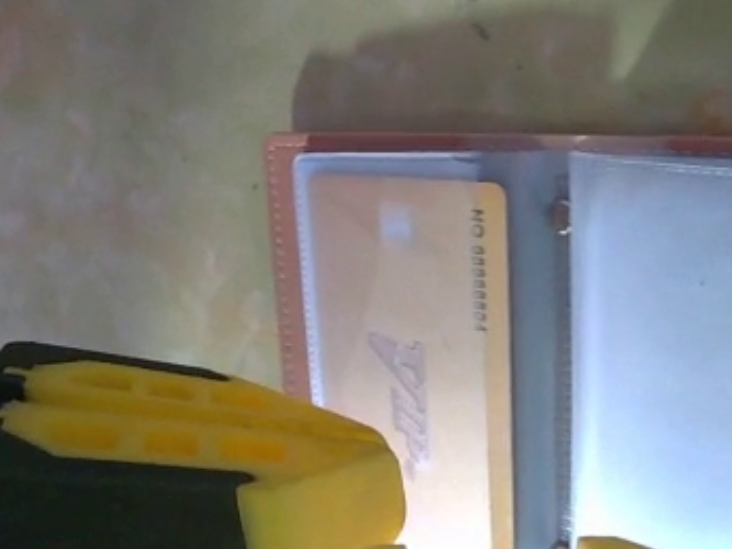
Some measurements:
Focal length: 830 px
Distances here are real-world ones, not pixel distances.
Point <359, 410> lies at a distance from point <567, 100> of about 9 centimeters.
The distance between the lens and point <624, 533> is 15 centimeters.
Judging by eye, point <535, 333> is 16 centimeters from the camera.
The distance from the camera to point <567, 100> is 15 centimeters.
